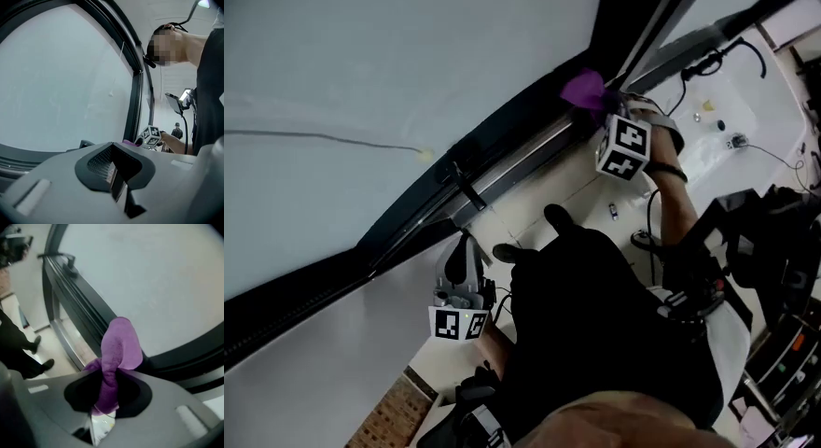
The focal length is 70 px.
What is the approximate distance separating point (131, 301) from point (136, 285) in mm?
45

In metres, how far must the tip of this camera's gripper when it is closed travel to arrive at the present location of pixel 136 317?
0.162

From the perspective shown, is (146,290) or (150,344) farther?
(150,344)

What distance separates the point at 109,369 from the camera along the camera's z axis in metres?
0.091

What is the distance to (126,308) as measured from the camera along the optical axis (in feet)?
0.641

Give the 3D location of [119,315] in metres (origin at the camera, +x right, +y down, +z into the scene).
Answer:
(0.028, -0.071, 0.220)

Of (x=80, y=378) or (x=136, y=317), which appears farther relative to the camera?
(x=136, y=317)

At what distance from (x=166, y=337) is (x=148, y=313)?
8.6 centimetres

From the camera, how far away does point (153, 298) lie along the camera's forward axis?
0.451ft

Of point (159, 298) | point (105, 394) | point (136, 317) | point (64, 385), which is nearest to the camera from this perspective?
point (64, 385)

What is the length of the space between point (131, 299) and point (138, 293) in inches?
1.04

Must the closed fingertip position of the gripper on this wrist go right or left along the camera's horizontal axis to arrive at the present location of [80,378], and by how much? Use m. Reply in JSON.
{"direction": "left", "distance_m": 0.023}

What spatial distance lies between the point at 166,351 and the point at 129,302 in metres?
0.195

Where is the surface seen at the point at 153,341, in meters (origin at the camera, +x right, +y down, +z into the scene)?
(0.133, 0.018, 0.191)

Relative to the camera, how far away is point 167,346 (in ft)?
0.551

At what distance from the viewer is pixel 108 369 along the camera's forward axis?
9.0 centimetres

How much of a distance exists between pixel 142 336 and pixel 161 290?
0.469 feet

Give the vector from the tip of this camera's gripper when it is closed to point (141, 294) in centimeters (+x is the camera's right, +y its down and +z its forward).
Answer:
(8.8, -15.9, 4.3)

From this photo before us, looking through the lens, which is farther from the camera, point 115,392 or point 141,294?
point 141,294

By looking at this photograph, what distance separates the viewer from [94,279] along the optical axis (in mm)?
202

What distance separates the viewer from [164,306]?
131 mm

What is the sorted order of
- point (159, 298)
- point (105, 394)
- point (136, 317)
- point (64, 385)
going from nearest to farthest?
point (64, 385)
point (105, 394)
point (159, 298)
point (136, 317)

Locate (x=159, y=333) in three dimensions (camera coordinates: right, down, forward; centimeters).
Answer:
(13.6, -0.8, 16.9)

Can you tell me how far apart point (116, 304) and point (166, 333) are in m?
0.176

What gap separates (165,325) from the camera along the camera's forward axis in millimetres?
150

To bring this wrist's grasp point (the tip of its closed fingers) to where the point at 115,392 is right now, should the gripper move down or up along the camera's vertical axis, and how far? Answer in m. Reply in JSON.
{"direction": "down", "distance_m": 0.031}

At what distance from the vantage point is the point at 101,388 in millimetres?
82
